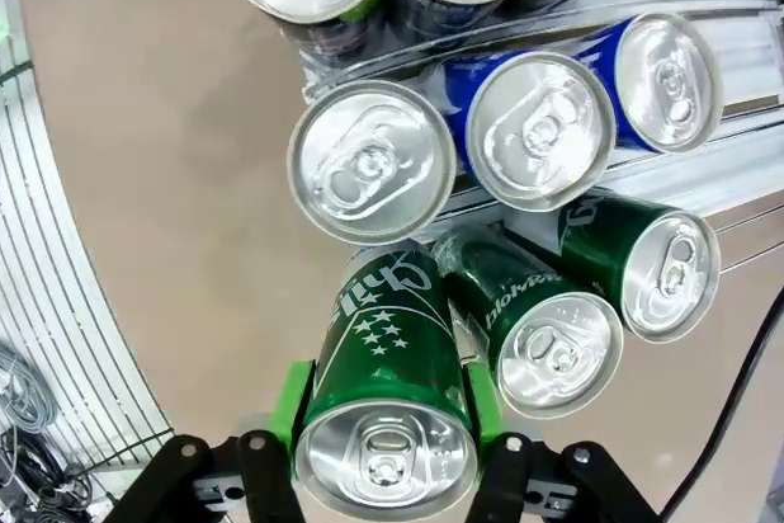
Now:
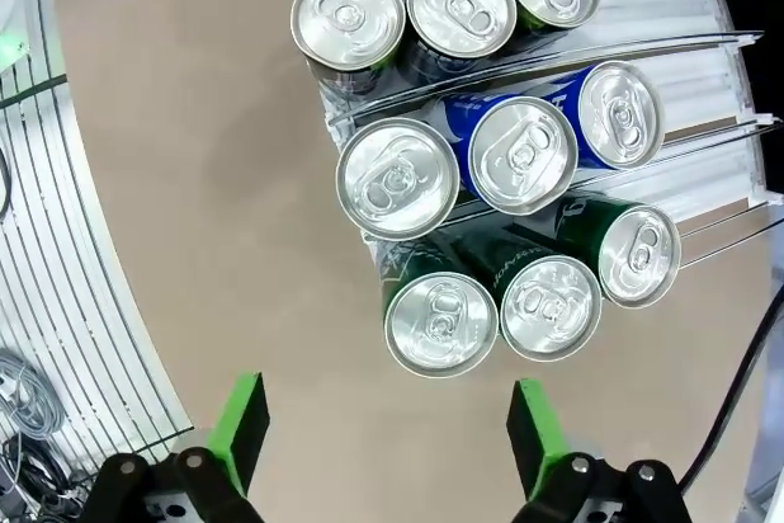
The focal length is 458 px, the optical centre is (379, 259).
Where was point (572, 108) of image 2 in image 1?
[608, 71]
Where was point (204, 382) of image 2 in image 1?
[185, 386]
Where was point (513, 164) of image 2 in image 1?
[529, 143]
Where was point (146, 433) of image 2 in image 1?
[139, 428]
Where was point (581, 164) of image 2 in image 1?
[618, 144]
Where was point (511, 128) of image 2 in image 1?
[527, 96]
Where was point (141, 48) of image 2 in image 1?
[107, 21]
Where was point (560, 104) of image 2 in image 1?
[592, 65]
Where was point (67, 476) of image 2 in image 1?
[63, 469]
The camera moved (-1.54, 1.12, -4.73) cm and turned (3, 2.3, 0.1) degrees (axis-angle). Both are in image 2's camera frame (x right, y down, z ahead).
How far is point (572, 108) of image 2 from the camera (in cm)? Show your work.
Match in image 1: (608, 71)
Lens distortion: too large to triangulate
Depth by eye: about 18.5 cm
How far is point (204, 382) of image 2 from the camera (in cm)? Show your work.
Match in image 1: (185, 386)
Lens distortion: too large to triangulate
Depth by eye: about 36.0 cm
